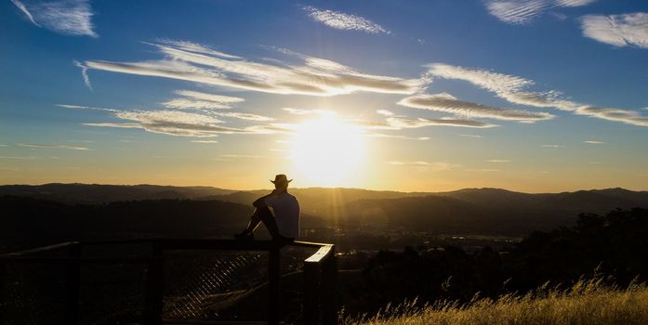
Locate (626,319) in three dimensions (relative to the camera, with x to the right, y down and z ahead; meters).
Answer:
(4.76, 2.48, 8.52)

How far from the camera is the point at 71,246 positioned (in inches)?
279

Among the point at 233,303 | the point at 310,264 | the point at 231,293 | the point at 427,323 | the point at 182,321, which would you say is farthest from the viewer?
the point at 231,293

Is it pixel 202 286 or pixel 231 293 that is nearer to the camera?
pixel 202 286

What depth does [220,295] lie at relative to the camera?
2549 inches

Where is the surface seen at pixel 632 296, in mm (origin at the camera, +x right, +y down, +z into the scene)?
(6007, 2615, 10523)

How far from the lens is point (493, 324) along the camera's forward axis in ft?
28.9

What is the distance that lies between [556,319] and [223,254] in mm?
5244

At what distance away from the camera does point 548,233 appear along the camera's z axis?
46094 millimetres

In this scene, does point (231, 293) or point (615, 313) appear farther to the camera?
point (231, 293)

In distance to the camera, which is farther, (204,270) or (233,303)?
(233,303)

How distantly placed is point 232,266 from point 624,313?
6418mm

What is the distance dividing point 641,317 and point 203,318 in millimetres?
6979

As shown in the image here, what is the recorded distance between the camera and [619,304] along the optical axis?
9.34 meters

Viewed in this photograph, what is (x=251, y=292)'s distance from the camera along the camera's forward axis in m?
55.6

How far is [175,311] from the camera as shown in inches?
344

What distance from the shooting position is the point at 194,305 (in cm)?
904

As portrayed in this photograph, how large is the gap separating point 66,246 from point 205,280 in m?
2.63

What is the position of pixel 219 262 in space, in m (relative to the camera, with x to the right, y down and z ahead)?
(-1.73, 1.66, 8.97)

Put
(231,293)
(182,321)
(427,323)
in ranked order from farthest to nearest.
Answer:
(231,293) → (427,323) → (182,321)

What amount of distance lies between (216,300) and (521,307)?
182 ft

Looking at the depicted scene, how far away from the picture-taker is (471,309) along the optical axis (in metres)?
10.5

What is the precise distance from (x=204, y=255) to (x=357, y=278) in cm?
5039
